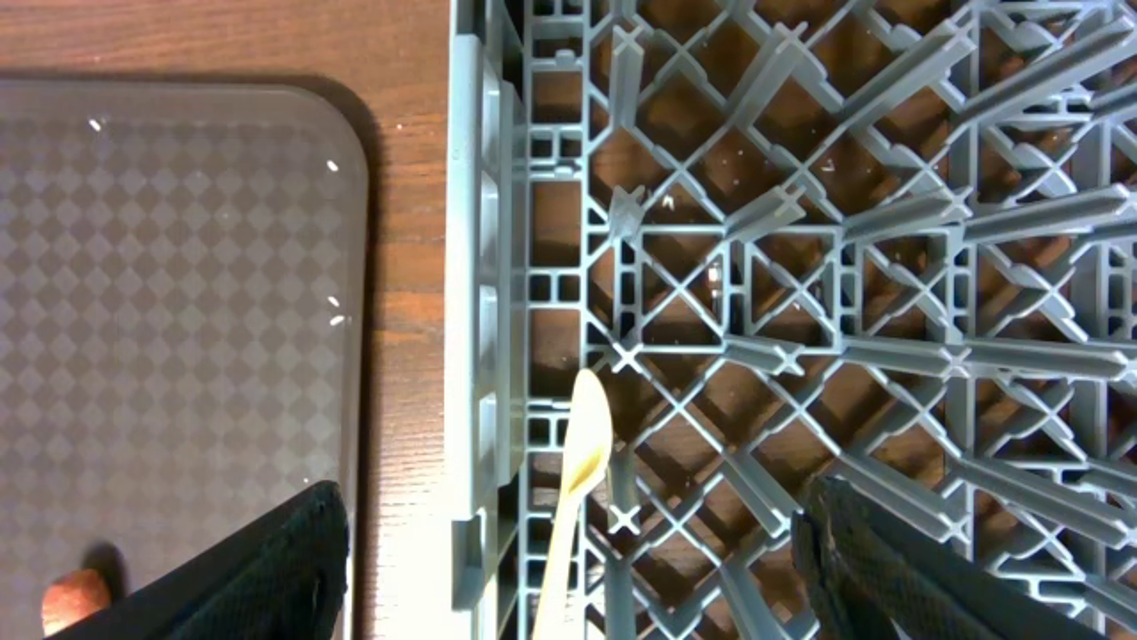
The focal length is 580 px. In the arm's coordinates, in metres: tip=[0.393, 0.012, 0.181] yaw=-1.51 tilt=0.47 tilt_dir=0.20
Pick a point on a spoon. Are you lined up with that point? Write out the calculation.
Spoon: pixel (590, 416)
Going straight down, the gripper lands at: (588, 410)
Error right in the picture: about 0.001 m
Error up in the picture: about -0.003 m
Picture right, in the arm's axes = (cos(yaw), sin(yaw)) = (cos(-1.51), sin(-1.51)) = (0.061, -0.998)
Picture up, in the arm's axes = (-sin(yaw), cos(yaw)) = (0.998, 0.061)
Move = error right * picture right + error up * picture up = 0.001 * (0.061, -0.998) + (-0.003) * (0.998, 0.061) = (-0.003, -0.001) m
Goal = tip + move = (0.393, 0.012) + (-0.003, -0.001) = (0.390, 0.011) m
Length of the move = sqrt((-0.003)^2 + (-0.001)^2) = 0.003 m
Lined up (within 0.02 m)? 0.003 < 0.02, so yes
